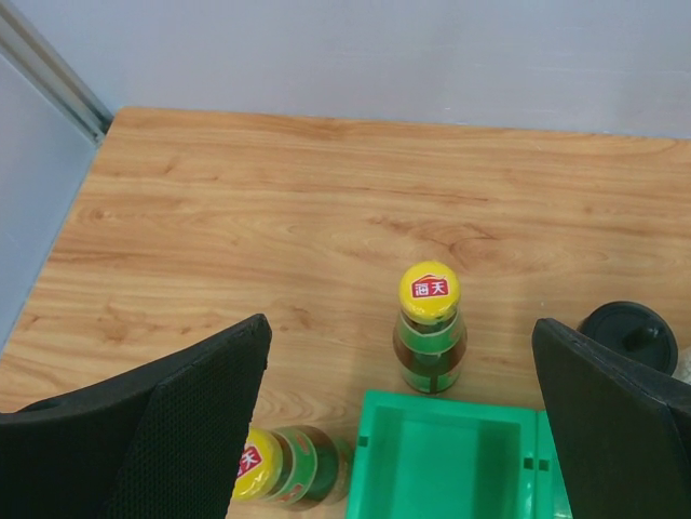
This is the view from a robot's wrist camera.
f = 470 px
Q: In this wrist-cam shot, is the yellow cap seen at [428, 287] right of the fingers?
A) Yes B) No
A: A
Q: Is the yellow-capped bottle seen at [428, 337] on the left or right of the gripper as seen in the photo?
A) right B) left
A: A
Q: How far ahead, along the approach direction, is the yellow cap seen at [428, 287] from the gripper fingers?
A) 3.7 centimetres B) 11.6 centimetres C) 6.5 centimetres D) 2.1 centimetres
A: C
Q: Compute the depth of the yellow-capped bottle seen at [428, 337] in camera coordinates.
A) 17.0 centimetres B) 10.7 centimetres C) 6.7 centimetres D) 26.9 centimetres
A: D
